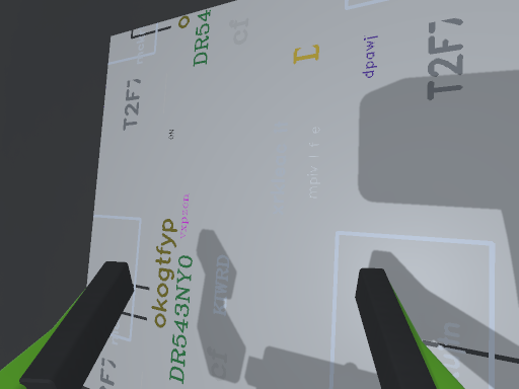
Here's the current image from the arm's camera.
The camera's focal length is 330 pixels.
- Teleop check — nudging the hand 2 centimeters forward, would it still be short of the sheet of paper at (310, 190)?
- yes
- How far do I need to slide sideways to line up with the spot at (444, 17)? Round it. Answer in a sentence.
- The left-right offset of the spot at (444, 17) with respect to the end effector is 7 centimeters right.
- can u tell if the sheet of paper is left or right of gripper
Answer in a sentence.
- Relative to the gripper, the sheet of paper is on the right.
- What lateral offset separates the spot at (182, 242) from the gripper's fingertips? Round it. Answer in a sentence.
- Laterally, the spot at (182, 242) lies away from the gripper tips by 4 centimeters left.
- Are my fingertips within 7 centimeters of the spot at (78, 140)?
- no
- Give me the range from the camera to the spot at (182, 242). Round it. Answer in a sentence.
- The camera sees the spot at (182, 242) at a depth of 17 centimeters.
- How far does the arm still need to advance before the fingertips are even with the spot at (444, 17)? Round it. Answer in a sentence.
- The approach depth from the fingertips to the spot at (444, 17) is about 6 centimeters.
